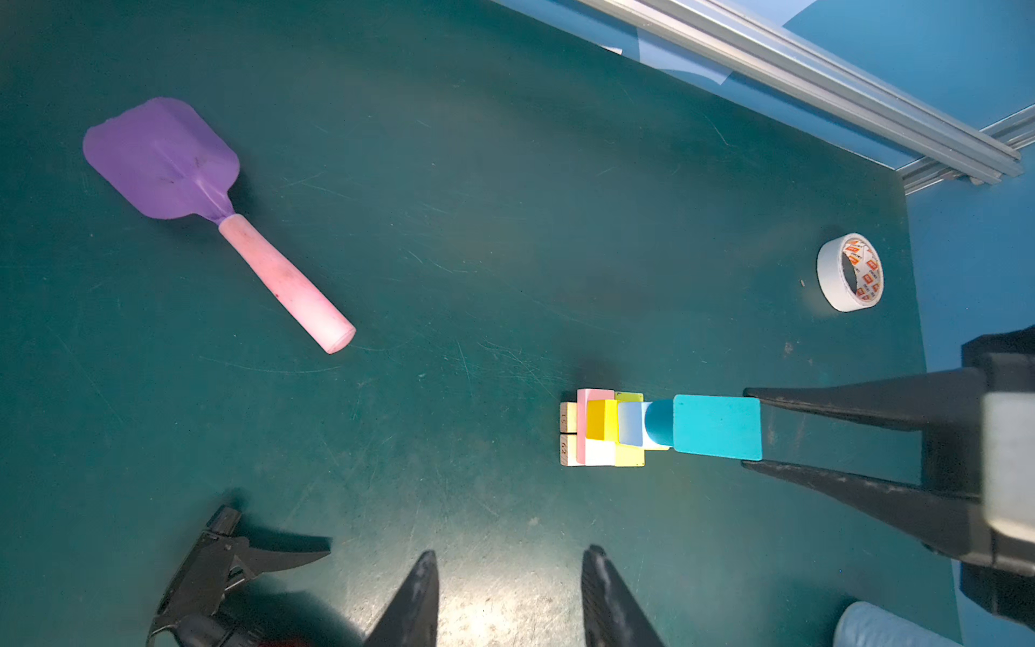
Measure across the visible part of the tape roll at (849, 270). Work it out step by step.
Real size: about 9.0 cm
Edges: (838, 238), (861, 308)
Size in the image = sqrt((861 - 838)^2 + (308 - 238)^2) = 74 px
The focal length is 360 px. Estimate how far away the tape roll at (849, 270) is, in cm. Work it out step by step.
Distance = focal length * real size / size in the image = 360 * 9.0 / 74 = 43.8 cm
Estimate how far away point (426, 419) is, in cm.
29.0
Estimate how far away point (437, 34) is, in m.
0.333
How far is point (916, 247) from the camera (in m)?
0.578
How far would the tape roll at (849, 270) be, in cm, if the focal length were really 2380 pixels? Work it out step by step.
Distance = focal length * real size / size in the image = 2380 * 9.0 / 74 = 289.5 cm
